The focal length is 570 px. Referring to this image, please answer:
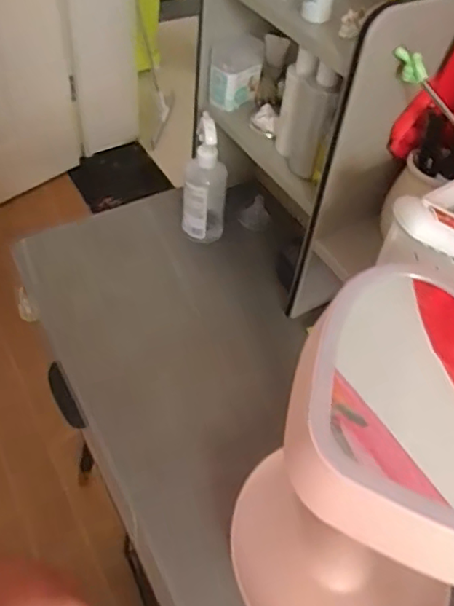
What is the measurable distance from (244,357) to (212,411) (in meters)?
0.09

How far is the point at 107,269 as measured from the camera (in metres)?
0.81

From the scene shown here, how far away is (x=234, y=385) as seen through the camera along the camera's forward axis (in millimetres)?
750

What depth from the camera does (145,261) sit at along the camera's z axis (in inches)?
32.44

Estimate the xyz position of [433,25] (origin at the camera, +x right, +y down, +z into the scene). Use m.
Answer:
(0.177, -0.238, 0.466)

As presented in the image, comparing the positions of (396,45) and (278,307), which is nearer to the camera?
(396,45)

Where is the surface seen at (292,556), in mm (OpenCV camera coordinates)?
(58, 223, 543)

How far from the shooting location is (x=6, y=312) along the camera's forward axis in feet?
6.02

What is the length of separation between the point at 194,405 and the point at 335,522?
0.43 meters

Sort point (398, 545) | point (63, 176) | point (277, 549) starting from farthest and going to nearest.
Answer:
point (63, 176) → point (277, 549) → point (398, 545)

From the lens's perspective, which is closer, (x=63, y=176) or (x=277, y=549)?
(x=277, y=549)

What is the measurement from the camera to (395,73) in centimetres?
48.9

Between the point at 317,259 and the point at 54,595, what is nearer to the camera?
the point at 54,595

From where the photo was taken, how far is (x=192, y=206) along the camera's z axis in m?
0.75

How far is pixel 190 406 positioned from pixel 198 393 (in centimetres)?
2.1

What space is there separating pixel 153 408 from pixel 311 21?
48.7cm

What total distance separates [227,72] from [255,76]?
0.162ft

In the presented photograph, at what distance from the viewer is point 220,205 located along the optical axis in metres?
0.80

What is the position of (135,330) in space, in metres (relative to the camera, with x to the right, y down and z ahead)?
(-0.127, 0.035, 0.801)

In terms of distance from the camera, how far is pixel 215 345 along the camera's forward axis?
2.595 feet

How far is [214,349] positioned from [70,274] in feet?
0.74

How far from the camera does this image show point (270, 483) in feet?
1.88

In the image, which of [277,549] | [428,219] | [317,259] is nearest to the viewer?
[428,219]
